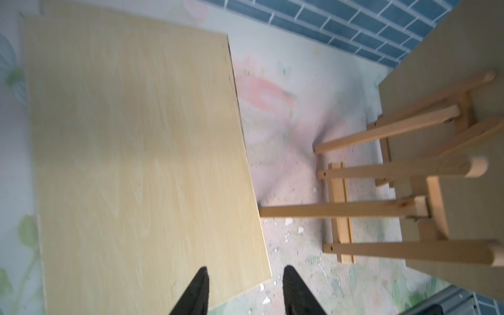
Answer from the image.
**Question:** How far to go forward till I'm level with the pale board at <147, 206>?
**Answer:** 15.7 cm.

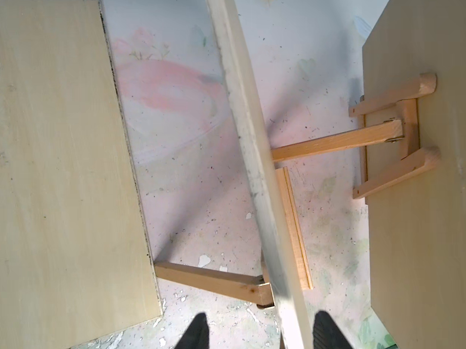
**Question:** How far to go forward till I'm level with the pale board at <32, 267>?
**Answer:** 18.1 cm.

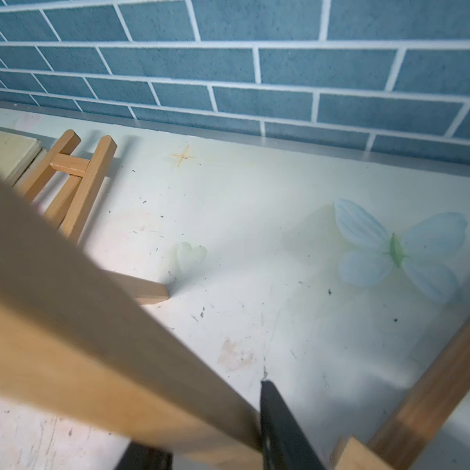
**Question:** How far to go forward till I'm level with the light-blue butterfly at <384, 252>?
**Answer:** 14.6 cm.

